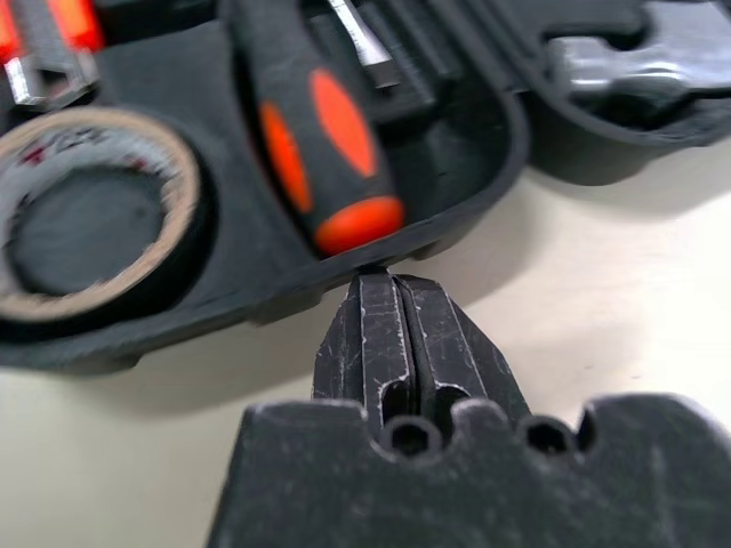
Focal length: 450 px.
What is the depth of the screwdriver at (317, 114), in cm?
11.7
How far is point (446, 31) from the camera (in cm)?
13.1
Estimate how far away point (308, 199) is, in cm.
11.1
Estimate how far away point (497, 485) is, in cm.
4.4
